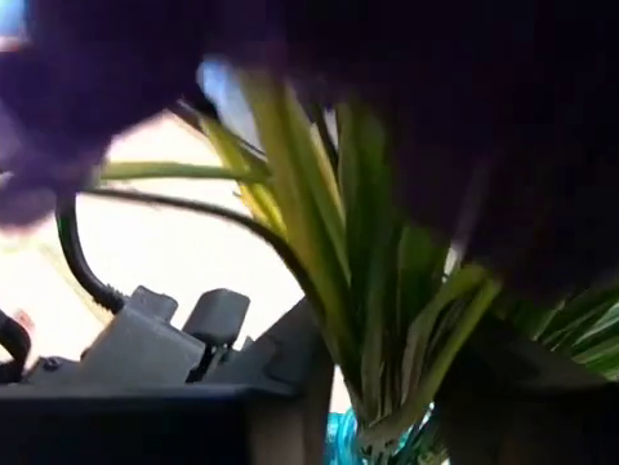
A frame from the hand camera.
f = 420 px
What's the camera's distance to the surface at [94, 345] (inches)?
5.5 inches
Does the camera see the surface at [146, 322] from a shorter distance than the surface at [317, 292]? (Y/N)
N
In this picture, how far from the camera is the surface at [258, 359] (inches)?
2.6 inches
